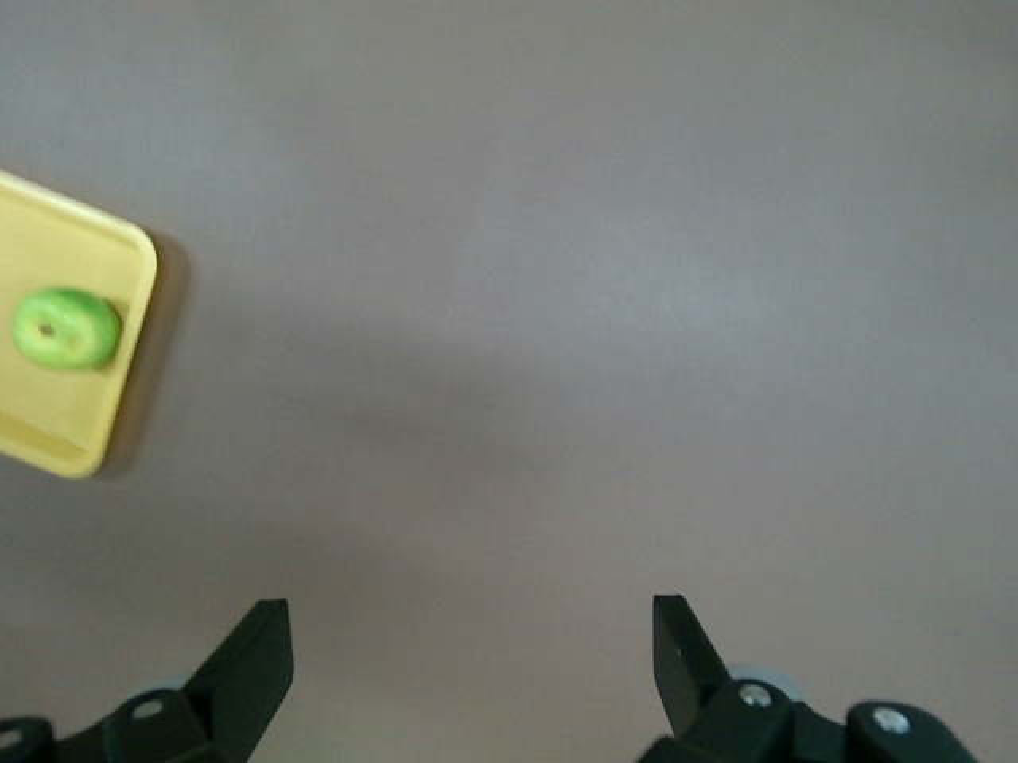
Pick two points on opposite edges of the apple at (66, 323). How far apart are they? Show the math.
True size: about 7.6 cm
Edge pixels: (66, 288), (66, 367)
Size in pixels = 367 - 288 = 79 px
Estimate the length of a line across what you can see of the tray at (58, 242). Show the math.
True size: about 27.7 cm
Edge pixels: (78, 202), (78, 477)
Size in pixels = 477 - 202 = 275 px
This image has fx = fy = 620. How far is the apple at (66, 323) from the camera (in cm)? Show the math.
Depth = focal length * true size / size in pixels = 620 * 7.6 / 79 = 59.6 cm
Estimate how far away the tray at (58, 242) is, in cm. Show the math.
Depth = focal length * true size / size in pixels = 620 * 27.7 / 275 = 62.5 cm
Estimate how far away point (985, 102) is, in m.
0.524
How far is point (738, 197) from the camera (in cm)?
55.3
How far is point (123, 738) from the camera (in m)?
0.097
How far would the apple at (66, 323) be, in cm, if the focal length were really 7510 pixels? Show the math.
Depth = focal length * true size / size in pixels = 7510 * 7.6 / 79 = 722.5 cm
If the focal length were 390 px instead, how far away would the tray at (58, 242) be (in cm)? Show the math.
Depth = focal length * true size / size in pixels = 390 * 27.7 / 275 = 39.3 cm
